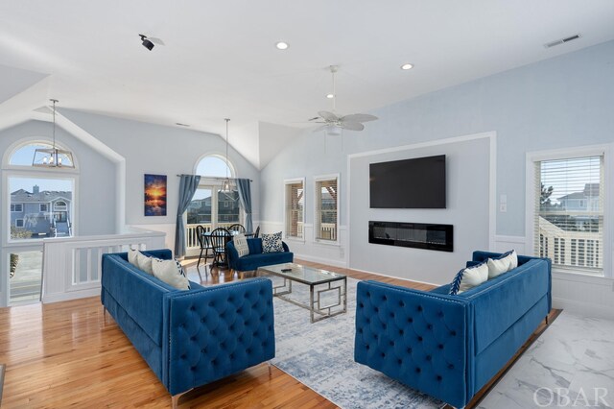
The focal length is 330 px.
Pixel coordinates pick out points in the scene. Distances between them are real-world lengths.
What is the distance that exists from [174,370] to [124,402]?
517 millimetres

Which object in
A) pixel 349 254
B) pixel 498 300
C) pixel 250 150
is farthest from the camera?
pixel 250 150

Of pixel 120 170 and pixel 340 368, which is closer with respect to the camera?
pixel 340 368

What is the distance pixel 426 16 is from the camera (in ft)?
10.5

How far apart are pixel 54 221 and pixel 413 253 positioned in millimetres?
7514

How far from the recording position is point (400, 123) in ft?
19.5

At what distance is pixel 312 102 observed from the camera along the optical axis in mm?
5887

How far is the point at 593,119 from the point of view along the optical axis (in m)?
3.97

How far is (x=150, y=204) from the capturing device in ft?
24.9

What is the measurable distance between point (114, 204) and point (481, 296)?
787cm

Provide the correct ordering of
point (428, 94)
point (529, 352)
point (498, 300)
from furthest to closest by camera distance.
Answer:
point (428, 94) → point (529, 352) → point (498, 300)

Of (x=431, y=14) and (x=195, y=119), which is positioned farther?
(x=195, y=119)

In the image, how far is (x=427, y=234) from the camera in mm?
5523

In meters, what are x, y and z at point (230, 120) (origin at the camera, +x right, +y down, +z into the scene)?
(-1.69, -1.86, 7.23)

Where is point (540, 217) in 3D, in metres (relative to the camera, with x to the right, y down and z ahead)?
(3.18, 0.18, 4.45)

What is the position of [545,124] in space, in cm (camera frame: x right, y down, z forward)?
(315, -106, 432)

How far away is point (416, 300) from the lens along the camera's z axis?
2193mm

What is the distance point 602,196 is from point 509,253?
172cm

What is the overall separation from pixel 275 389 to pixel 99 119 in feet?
22.2

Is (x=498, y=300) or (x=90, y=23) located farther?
(x=90, y=23)

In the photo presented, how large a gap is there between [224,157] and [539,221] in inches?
281

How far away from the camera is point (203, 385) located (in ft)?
8.00

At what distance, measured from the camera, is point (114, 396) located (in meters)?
2.31
